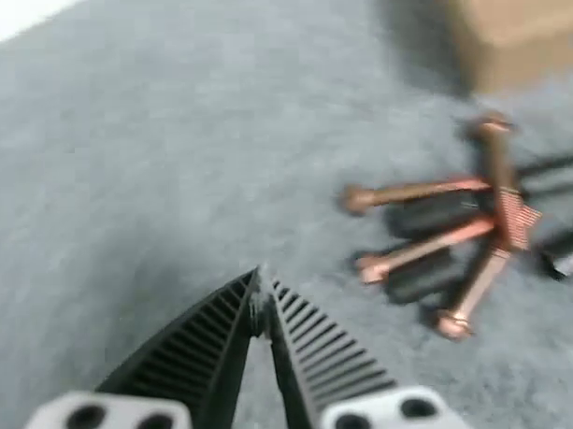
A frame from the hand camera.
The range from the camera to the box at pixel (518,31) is 19.4 cm.
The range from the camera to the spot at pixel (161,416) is 7.3 cm.
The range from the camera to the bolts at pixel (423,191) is 22.0 cm.
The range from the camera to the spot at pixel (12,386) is 29.0 cm.
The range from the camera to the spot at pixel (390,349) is 21.5 cm.
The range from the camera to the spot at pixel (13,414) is 28.4 cm.
